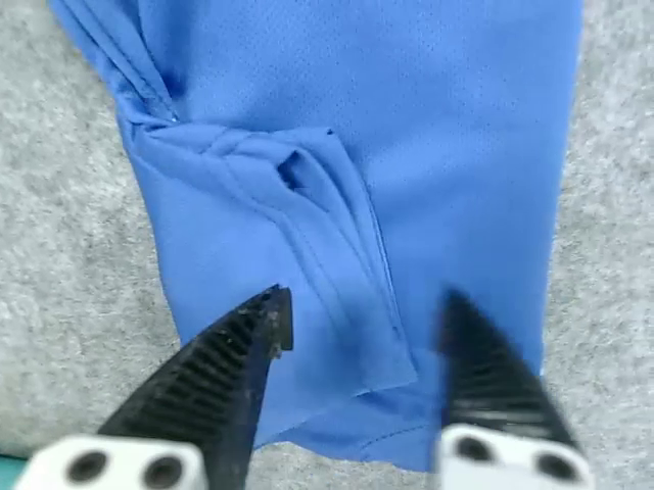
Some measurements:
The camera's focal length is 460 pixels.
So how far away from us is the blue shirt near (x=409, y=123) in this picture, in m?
Approximately 0.151 metres.
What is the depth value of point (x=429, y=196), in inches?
The depth is 6.3 inches.
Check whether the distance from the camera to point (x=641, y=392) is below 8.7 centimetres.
nope
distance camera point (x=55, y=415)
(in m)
Its depth is about 0.204 metres.
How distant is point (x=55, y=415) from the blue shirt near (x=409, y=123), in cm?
They're about 19.3 centimetres apart.
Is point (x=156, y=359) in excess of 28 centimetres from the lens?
nope
